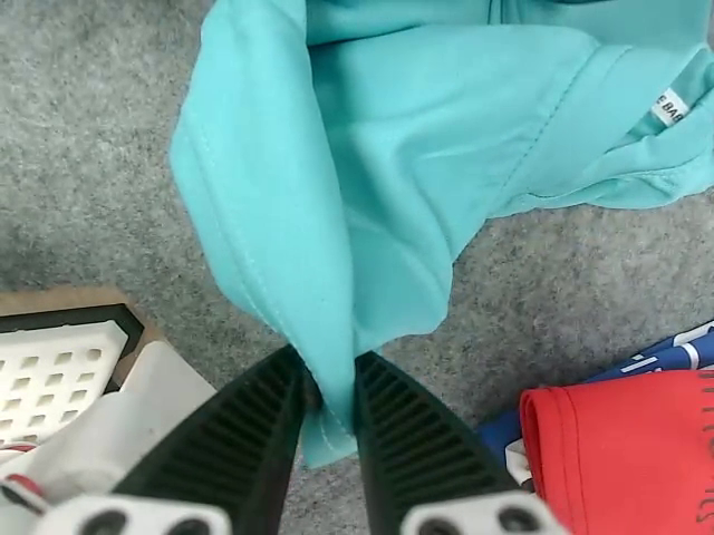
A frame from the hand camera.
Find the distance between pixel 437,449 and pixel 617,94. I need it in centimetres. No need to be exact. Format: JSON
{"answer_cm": 13}

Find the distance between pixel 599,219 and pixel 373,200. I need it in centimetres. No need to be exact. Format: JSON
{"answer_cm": 14}

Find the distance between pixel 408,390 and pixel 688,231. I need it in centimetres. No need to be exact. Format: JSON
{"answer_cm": 21}

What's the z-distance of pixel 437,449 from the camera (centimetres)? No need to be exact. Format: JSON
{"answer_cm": 9}

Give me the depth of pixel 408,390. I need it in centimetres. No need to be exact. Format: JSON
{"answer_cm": 11}

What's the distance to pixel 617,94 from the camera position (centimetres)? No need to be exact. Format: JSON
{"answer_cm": 16}

